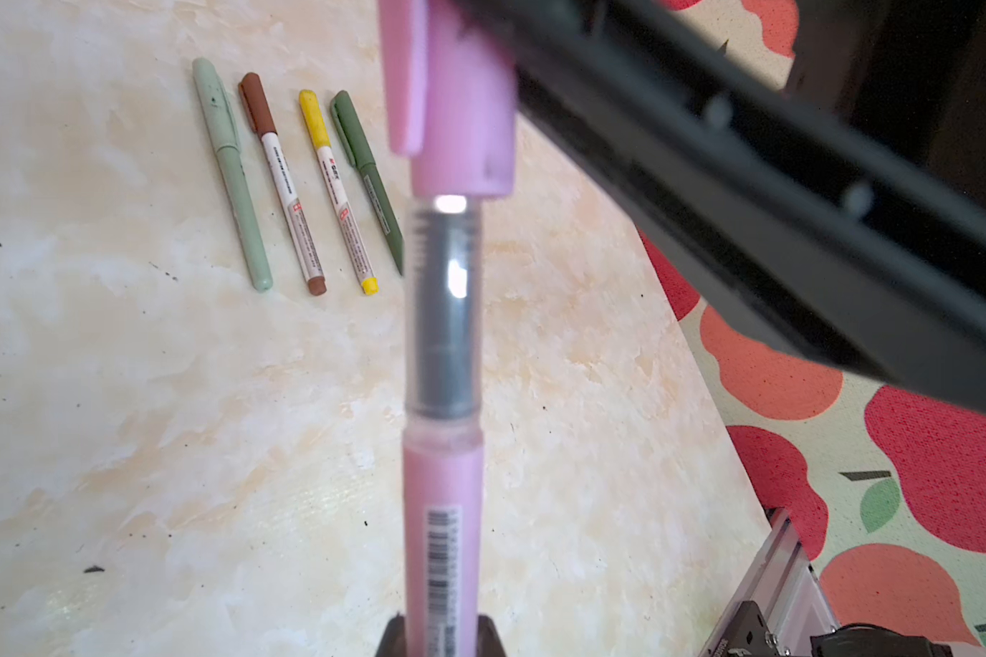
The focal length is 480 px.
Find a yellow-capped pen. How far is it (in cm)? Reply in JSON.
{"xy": [307, 96], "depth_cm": 32.9}
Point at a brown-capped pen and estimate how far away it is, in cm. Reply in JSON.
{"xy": [254, 99], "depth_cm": 30.1}
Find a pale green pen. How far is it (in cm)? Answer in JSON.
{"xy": [221, 126], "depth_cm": 27.5}
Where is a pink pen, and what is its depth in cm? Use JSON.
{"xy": [450, 75], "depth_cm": 5.4}
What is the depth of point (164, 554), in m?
0.20
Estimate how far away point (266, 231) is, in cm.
28.3
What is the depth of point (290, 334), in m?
0.27
